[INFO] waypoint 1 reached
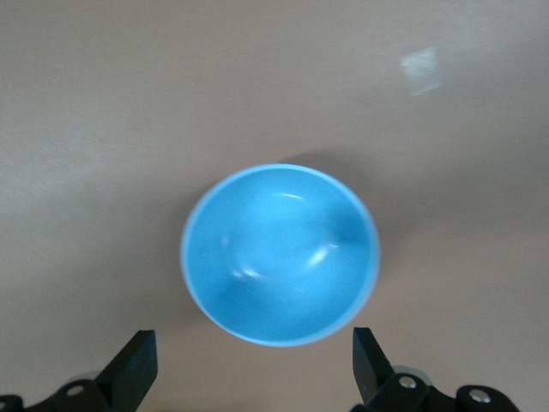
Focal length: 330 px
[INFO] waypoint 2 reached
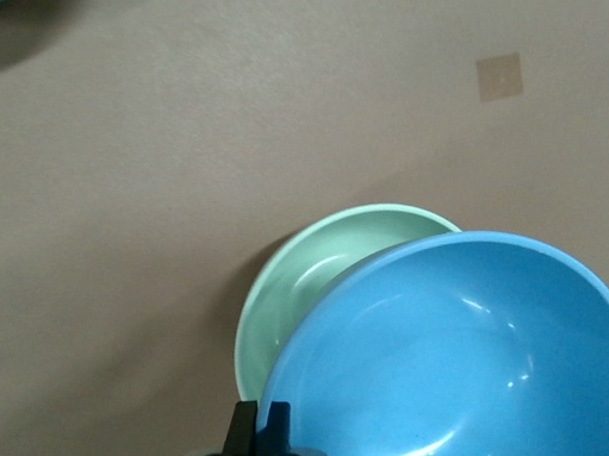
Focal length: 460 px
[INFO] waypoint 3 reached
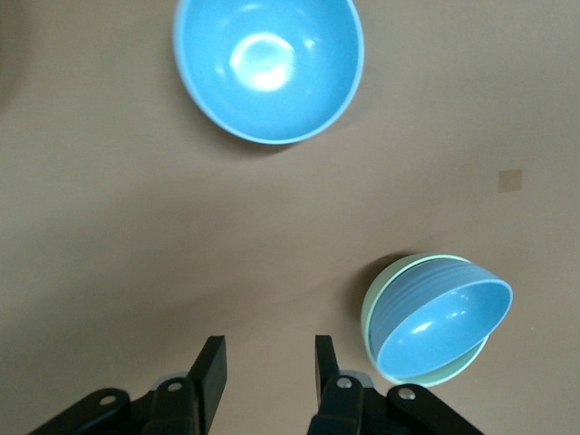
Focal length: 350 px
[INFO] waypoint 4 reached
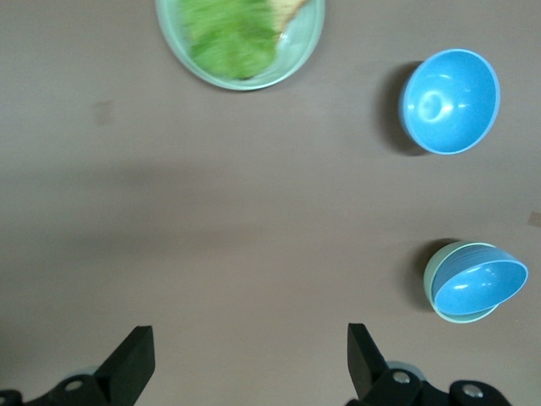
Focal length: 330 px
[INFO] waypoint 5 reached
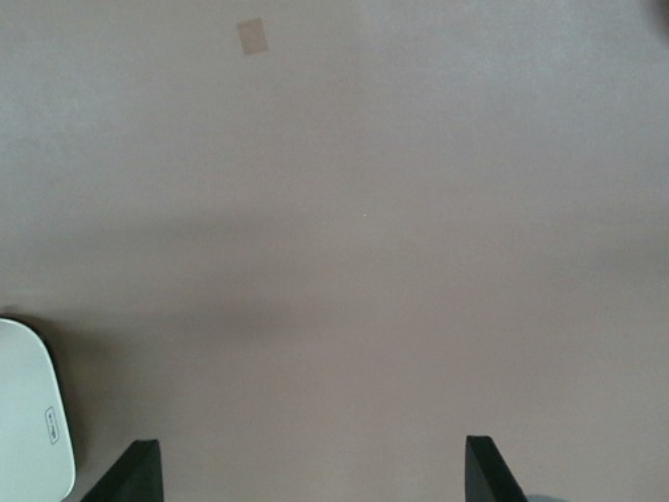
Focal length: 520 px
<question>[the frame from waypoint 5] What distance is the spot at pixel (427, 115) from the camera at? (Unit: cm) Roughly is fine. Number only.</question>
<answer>50</answer>
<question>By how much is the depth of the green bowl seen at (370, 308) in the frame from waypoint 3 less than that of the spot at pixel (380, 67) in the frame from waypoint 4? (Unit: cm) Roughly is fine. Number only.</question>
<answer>14</answer>
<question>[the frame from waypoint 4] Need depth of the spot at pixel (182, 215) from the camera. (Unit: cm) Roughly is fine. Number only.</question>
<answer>47</answer>
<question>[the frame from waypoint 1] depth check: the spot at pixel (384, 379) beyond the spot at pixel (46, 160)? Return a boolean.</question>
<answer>false</answer>
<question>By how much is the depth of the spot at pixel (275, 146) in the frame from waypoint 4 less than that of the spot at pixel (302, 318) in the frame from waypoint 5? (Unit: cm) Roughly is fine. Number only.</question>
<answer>9</answer>
